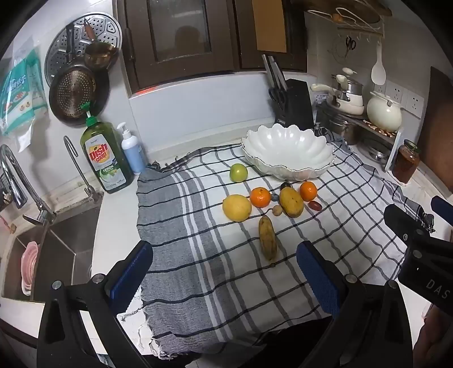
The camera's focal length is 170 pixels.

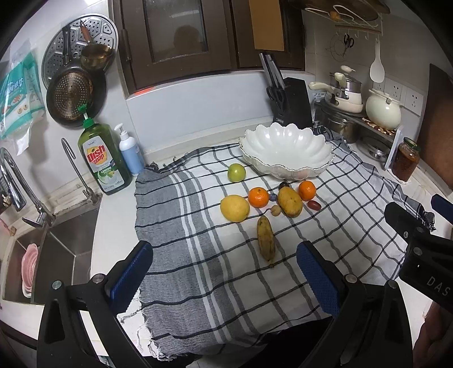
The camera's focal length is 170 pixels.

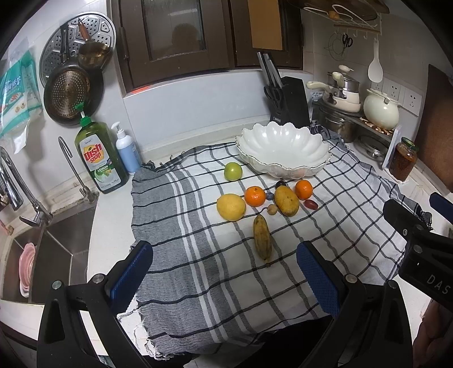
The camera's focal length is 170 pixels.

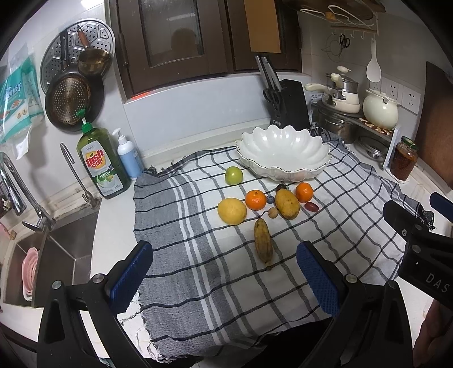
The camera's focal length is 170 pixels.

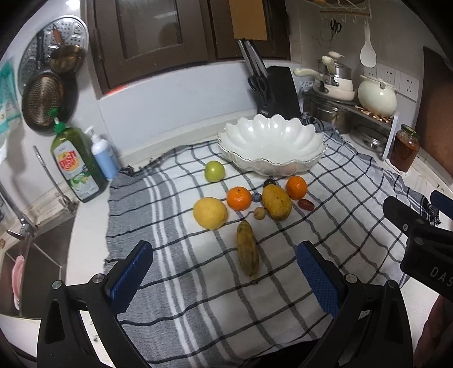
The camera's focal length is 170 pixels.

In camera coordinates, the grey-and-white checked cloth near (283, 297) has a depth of 0.203 m.
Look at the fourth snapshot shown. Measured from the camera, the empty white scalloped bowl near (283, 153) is 0.549 m away.
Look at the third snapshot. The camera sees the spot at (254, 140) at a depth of 0.556 m.
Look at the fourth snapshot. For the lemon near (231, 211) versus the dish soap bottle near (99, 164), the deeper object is the dish soap bottle.
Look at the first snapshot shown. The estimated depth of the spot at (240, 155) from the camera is 0.565 m.
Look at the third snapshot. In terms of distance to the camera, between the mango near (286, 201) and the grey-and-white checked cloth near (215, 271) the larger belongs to the mango.
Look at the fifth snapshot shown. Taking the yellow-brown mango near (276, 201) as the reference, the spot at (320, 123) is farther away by 0.239 m.
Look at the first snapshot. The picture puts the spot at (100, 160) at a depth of 0.407 m.
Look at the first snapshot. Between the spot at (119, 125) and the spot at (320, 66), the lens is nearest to the spot at (119, 125).
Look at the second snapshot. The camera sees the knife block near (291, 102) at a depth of 0.510 m.
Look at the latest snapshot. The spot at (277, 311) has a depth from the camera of 0.189 m.
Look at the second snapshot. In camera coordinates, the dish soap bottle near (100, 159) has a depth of 0.404 m.
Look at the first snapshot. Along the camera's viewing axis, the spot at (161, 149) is 0.576 m out.
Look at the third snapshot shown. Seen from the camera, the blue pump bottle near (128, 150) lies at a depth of 0.469 m.
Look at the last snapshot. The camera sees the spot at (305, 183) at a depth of 0.317 m.
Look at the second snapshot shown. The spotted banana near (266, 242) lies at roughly 0.299 m from the camera.
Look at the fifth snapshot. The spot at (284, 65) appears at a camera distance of 0.536 m.
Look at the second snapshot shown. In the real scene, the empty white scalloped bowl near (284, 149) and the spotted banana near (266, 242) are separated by 0.364 m, point to point.
